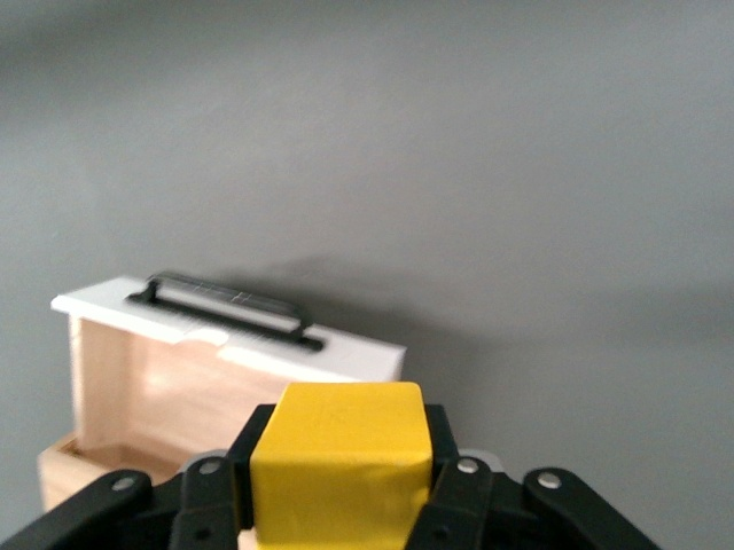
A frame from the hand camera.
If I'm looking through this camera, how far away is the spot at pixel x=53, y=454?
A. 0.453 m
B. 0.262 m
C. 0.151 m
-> A
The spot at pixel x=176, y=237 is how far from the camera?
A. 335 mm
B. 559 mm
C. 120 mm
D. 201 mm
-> B
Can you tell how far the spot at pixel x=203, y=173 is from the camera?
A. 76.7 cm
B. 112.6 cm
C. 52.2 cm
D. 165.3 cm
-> C
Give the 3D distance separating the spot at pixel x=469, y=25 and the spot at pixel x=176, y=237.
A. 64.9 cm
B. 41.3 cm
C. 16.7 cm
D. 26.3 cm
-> B
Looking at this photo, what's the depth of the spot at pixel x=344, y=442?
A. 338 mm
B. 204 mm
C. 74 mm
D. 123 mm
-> D
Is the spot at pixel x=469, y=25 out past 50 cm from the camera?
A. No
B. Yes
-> A
